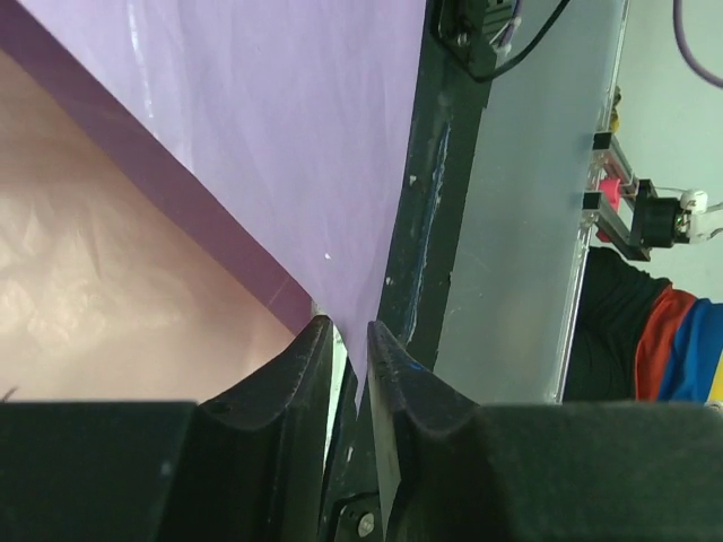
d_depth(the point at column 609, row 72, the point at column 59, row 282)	573 mm
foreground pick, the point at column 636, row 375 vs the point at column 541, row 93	The point at column 541, row 93
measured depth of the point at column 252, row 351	283 mm
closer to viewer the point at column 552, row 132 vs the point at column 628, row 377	The point at column 552, row 132
